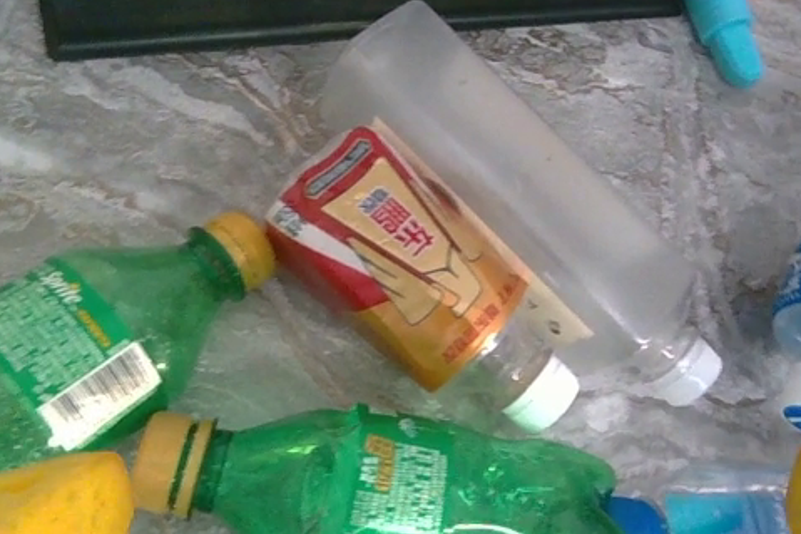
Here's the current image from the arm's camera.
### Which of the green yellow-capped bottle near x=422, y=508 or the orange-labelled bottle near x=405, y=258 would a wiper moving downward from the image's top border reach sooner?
The orange-labelled bottle

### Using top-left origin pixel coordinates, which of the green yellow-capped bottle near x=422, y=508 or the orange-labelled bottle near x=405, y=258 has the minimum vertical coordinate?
The orange-labelled bottle

